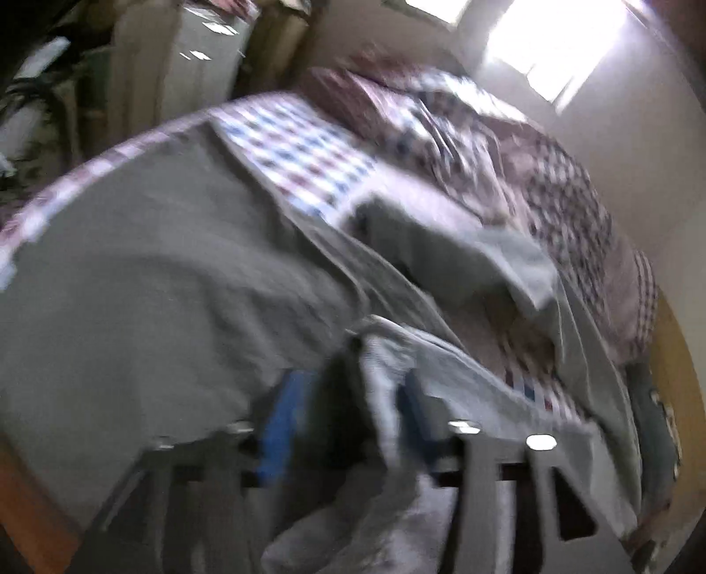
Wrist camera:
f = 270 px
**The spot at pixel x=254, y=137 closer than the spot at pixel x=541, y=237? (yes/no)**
Yes.

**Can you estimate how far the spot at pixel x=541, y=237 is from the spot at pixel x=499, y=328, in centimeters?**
49.3 centimetres.

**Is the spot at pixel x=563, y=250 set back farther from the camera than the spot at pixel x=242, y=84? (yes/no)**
No.

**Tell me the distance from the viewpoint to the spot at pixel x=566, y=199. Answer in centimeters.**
63.4 centimetres.

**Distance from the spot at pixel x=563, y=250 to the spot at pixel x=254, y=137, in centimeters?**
83.2 centimetres.

